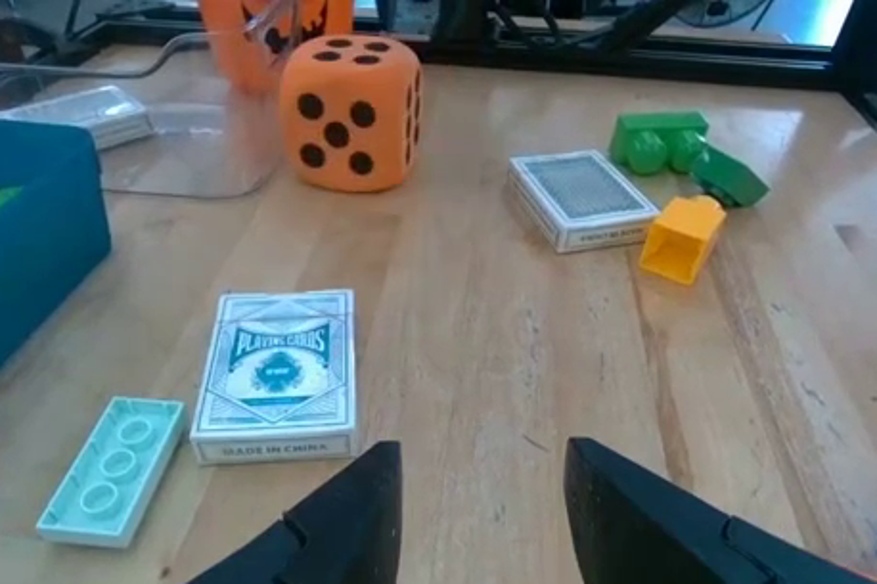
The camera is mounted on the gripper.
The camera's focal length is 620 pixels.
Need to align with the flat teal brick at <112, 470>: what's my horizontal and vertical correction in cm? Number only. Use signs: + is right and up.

[-13.1, -7.0]

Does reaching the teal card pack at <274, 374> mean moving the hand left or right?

left

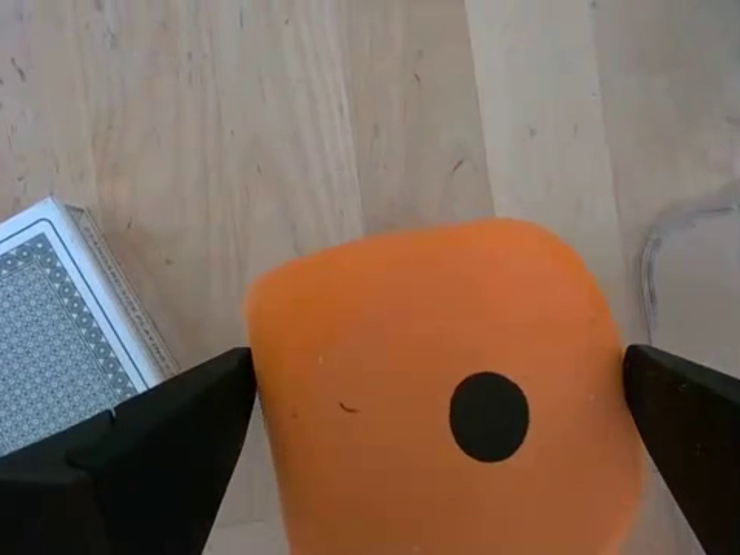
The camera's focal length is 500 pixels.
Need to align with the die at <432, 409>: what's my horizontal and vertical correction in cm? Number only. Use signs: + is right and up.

[-0.2, -0.4]

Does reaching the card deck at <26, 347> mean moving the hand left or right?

left

